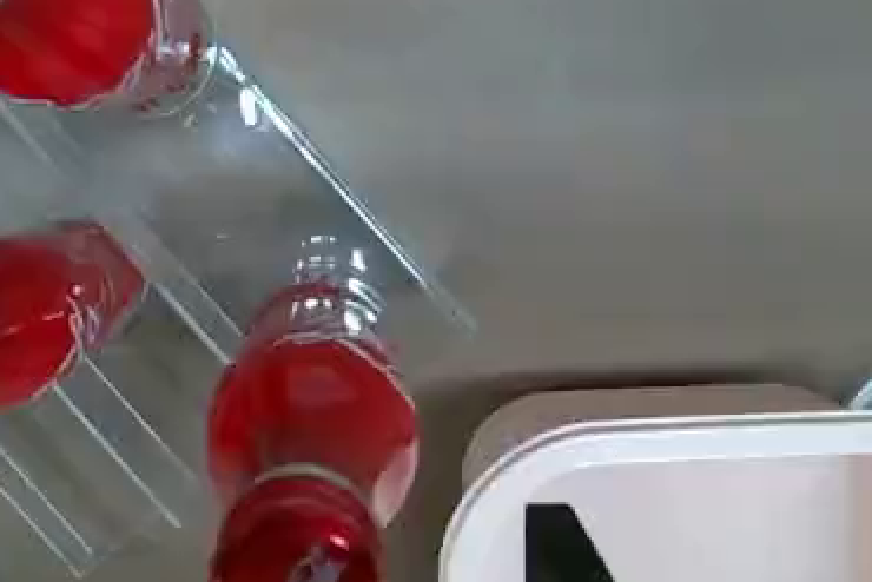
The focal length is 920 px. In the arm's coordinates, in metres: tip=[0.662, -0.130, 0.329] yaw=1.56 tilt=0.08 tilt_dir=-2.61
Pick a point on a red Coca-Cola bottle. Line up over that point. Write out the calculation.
Red Coca-Cola bottle: pixel (5, 316)
Spot straight below the gripper: (264, 511)
Error right in the image ≈ -0.084 m
Error up in the image ≈ 0.015 m
Image right, in the arm's axes = (cos(yaw), sin(yaw)) = (cos(1.56), sin(1.56)) = (0.011, 1.000)
Image up, in the arm's axes = (-sin(yaw), cos(yaw)) = (-1.000, 0.011)
Move = error right * image right + error up * image up = -0.084 * (0.011, 1.000) + 0.015 * (-1.000, 0.011) = (-0.016, -0.084) m
New position = tip + move = (0.662, -0.130) + (-0.016, -0.084) = (0.646, -0.214) m
Length of the move = sqrt((-0.016)^2 + (-0.084)^2) = 0.086 m
Lined up before moving (within 0.02 m)? 0.086 >= 0.02, so no
